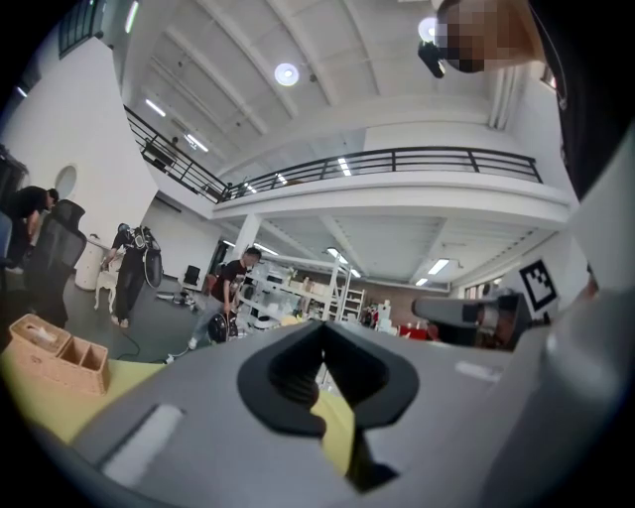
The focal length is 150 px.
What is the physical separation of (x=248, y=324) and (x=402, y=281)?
6.051m

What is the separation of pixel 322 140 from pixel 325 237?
370.5 centimetres

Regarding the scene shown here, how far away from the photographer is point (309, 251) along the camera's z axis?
5511mm

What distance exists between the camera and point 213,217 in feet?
12.999

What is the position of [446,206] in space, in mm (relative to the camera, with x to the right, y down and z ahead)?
(1472, -455, 1369)

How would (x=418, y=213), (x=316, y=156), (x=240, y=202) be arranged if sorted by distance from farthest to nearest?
(x=316, y=156) > (x=240, y=202) > (x=418, y=213)

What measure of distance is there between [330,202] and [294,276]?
125.5 cm

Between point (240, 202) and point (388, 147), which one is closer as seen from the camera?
point (388, 147)

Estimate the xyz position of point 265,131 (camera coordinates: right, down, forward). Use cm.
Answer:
(-206.3, -447.7, 476.8)

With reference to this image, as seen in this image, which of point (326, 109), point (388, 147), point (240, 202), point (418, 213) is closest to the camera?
point (418, 213)

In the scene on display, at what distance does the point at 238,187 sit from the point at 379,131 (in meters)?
4.525

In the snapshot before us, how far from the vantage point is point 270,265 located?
2.322m

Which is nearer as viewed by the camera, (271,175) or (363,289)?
(271,175)

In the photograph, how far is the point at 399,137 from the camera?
2478 millimetres

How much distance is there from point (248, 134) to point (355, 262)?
6.481m

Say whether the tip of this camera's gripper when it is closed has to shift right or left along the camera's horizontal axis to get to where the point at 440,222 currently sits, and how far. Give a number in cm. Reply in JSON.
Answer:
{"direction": "right", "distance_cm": 194.0}

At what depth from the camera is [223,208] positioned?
148.41 inches

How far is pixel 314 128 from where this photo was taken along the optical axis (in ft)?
11.912

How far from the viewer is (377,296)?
6164 mm

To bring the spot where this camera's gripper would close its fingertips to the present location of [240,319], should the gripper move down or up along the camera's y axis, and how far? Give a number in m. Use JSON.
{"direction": "down", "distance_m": 1.257}

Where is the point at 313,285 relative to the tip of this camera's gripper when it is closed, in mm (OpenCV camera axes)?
(-78, 443, 1754)

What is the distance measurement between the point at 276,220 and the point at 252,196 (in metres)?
0.939

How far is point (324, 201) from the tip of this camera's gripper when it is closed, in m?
2.171

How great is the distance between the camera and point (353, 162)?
2527 millimetres

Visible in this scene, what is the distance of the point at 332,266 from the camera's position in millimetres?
1802

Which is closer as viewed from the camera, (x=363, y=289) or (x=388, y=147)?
(x=388, y=147)

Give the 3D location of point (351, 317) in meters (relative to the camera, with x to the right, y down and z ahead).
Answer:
(1.418, 3.064, 5.926)
